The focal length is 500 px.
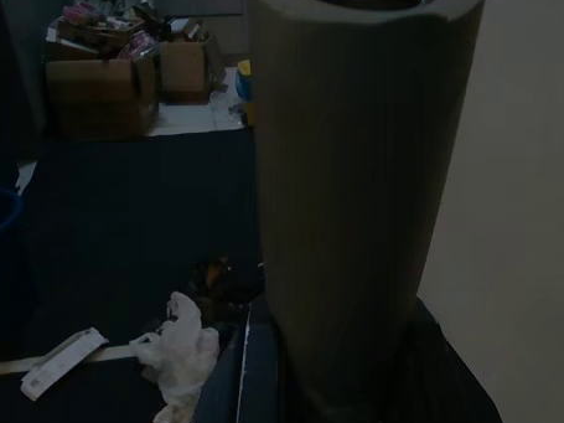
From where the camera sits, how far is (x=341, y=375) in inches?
3.08

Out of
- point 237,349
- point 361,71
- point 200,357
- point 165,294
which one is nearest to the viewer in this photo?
point 361,71

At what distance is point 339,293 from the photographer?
0.068 m

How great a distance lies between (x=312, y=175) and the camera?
2.38 inches

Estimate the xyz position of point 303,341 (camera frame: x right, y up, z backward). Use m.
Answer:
(0.003, -0.019, -0.076)

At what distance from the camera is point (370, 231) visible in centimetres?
6.3

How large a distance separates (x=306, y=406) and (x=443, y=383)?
0.023 m

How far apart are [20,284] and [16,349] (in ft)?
0.379

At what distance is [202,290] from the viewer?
962 mm

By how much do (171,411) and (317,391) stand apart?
0.778m

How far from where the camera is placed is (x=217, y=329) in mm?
898

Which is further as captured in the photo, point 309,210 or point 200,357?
point 200,357

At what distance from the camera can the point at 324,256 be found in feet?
0.214

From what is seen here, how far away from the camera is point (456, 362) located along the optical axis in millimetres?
77

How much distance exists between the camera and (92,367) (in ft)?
2.901

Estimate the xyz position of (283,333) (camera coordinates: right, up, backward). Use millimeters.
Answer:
(0, -19, -80)

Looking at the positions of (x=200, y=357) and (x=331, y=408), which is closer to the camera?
(x=331, y=408)

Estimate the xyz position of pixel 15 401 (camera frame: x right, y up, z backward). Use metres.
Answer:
(-0.430, -0.305, -0.830)

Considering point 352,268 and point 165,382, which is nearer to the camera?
point 352,268

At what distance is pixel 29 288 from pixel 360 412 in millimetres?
1033

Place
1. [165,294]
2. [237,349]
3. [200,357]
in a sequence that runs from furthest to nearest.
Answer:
[165,294] → [200,357] → [237,349]

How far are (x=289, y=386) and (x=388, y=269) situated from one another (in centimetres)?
2.9

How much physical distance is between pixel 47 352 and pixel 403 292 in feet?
3.207
